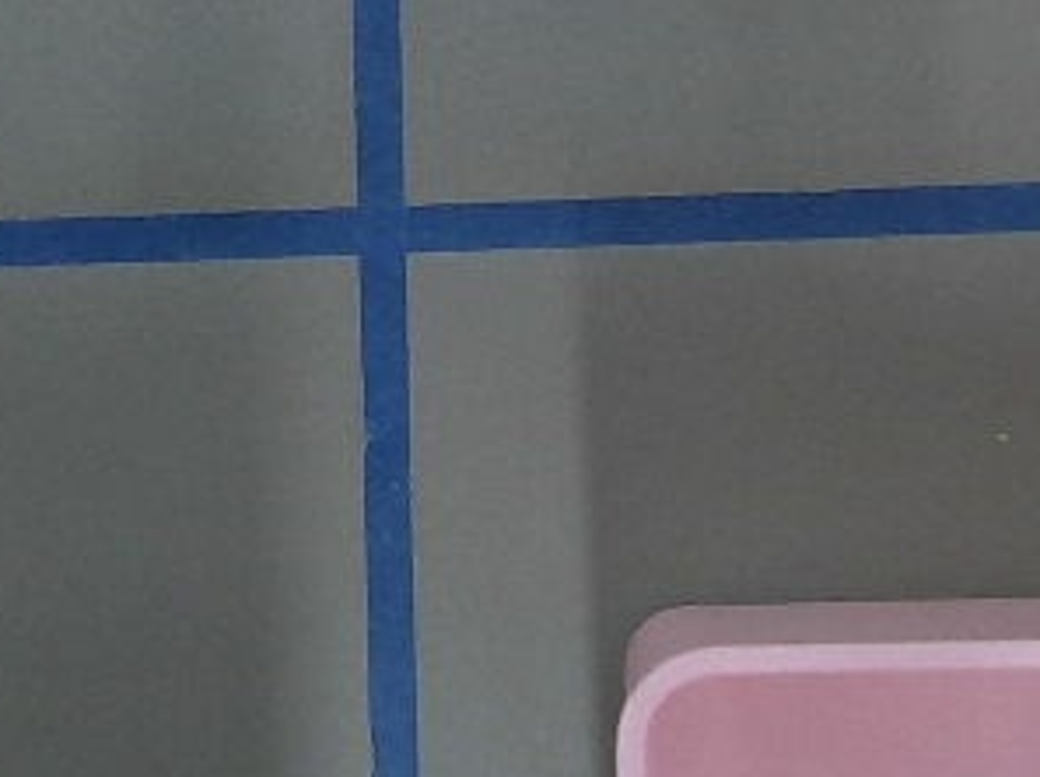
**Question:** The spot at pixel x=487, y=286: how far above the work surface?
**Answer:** It's 0.000 meters up.

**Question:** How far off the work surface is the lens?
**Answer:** It's 0.339 meters up.

